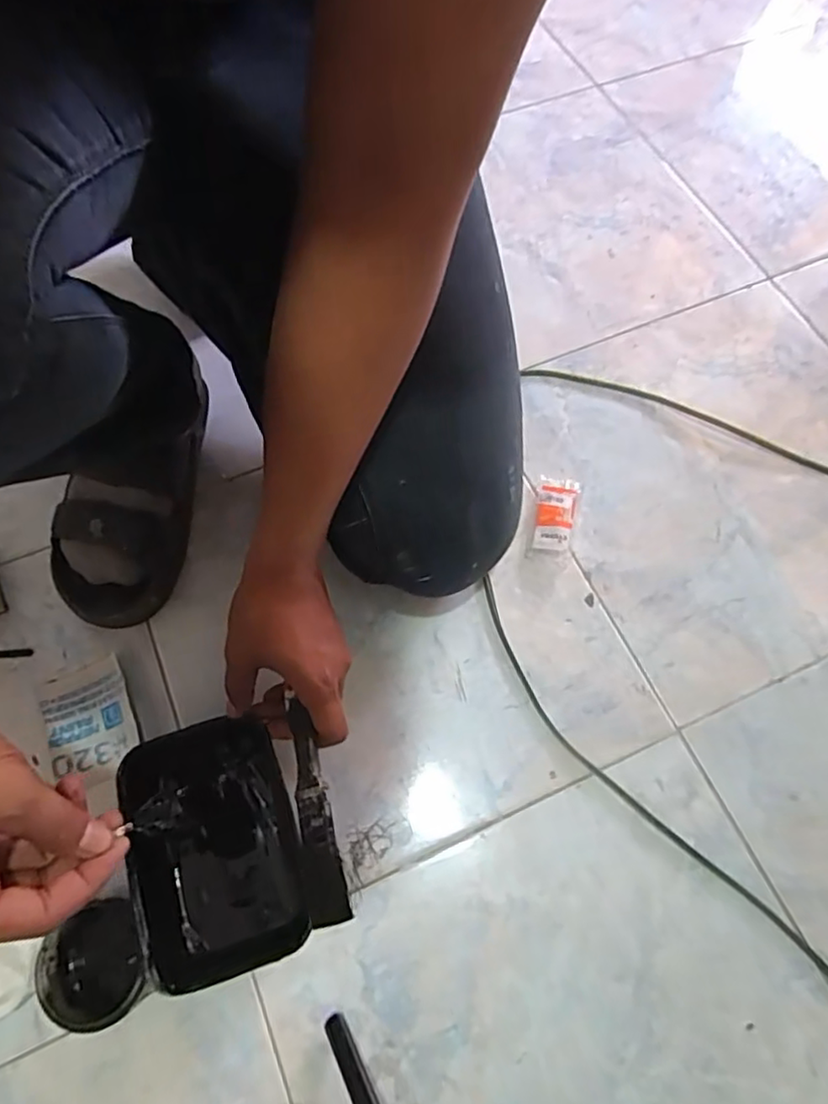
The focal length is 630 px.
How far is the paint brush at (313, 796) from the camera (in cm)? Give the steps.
Edges: (287, 693), (333, 926)
Real size across the line of sight ~ 16.0 cm
Size in pixels = sqrt((333 - 287)**2 + (926 - 693)**2) = 237 px
Distance = focal length * real size / size in pixels = 630 * 16.0 / 237 = 42.5 cm
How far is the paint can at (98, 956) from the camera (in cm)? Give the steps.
Edges: (94, 900), (93, 1032)
Real size across the line of sight ~ 9.5 cm
Size in pixels = sqrt((94 - 93)**2 + (1032 - 900)**2) = 132 px
Distance = focal length * real size / size in pixels = 630 * 9.5 / 132 = 45.3 cm
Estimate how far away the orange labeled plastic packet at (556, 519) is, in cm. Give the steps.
Edges: (558, 479), (552, 552)
Real size across the line of sight ~ 7.1 cm
Size in pixels = sqrt((558 - 552)**2 + (552 - 479)**2) = 73 px
Distance = focal length * real size / size in pixels = 630 * 7.1 / 73 = 61.3 cm
